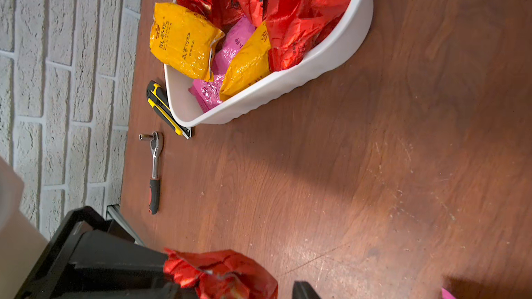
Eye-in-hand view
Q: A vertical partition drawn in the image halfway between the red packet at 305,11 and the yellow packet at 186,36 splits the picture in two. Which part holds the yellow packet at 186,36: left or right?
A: left
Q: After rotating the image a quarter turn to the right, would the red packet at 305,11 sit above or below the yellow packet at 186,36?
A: below
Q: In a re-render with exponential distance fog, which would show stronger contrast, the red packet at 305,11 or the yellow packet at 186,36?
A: the red packet
